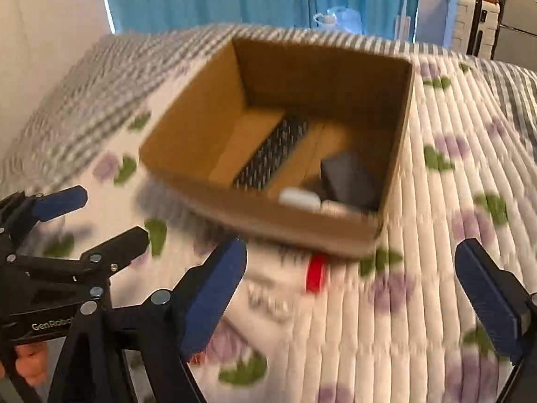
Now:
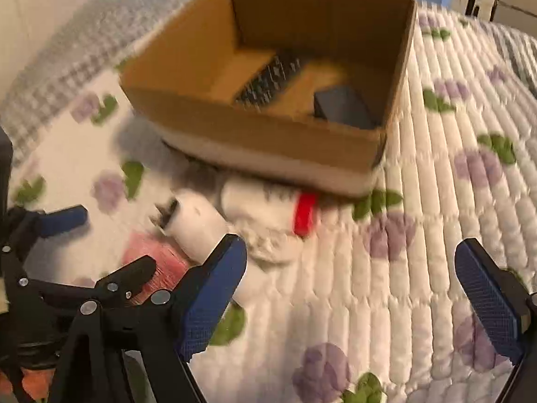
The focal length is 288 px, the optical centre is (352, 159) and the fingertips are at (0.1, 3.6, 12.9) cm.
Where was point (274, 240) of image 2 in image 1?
[290, 302]
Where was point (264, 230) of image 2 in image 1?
[281, 293]
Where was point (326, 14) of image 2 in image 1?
[329, 78]
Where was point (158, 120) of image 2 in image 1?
[176, 187]
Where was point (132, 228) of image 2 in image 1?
[158, 282]
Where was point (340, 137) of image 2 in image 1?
[343, 223]
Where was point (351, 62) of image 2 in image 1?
[355, 124]
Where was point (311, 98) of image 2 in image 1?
[318, 164]
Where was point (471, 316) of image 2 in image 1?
[460, 362]
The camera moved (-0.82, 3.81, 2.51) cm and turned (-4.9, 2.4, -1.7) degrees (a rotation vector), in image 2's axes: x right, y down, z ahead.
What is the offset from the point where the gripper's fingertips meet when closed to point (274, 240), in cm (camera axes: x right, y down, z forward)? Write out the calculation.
In image 1: (290, 302)
Lens distortion: too large to triangulate
Estimated depth: about 17.9 cm
Right of the camera: about -5.1 cm
Down from the camera: about 5.3 cm
Offset = (right, down, depth) - fingertips = (-5.1, 5.3, 17.9) - (0.1, 3.6, 12.9) = (-5.2, 1.7, 5.0) cm
Is that point where the fingertips would close? no
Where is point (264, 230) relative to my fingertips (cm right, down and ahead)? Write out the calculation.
In image 1: (281, 293)
Lens distortion: too large to triangulate
Estimated depth: about 18.4 cm
Right of the camera: about -6.0 cm
Down from the camera: about 4.8 cm
Offset = (right, down, depth) - fingertips = (-6.0, 4.8, 18.4) - (0.1, 3.6, 12.9) = (-6.1, 1.2, 5.5) cm
Is that point where the fingertips would close? no
